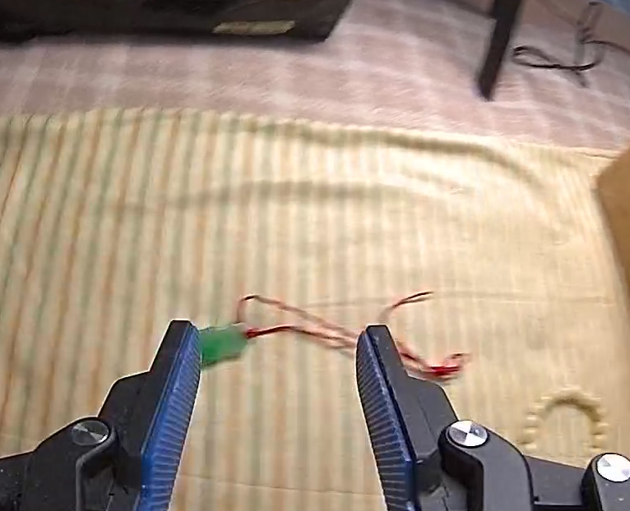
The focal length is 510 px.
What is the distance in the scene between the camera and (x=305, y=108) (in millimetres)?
274

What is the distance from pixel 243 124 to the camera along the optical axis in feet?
0.82

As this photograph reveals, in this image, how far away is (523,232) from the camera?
0.903 ft

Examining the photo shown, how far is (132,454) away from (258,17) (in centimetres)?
26.2

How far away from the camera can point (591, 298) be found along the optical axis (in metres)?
0.27

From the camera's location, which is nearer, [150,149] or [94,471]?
[94,471]

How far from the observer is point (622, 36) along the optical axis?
0.47 meters

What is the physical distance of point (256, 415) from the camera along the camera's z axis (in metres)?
0.20

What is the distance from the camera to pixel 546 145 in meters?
0.32

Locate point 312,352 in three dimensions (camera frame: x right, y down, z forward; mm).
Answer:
(-1, 41, 213)

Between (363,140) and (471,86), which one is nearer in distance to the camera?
(363,140)

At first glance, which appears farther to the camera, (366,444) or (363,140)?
(363,140)

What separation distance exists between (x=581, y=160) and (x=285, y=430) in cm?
27.5

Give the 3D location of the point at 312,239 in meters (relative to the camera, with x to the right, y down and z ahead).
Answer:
(-0.001, -0.007, 0.236)

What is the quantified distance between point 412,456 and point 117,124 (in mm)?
213

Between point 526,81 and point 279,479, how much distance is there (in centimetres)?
33.2

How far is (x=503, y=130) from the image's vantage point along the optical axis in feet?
1.04

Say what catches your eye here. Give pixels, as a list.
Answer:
- red cord necklace (340, 336)
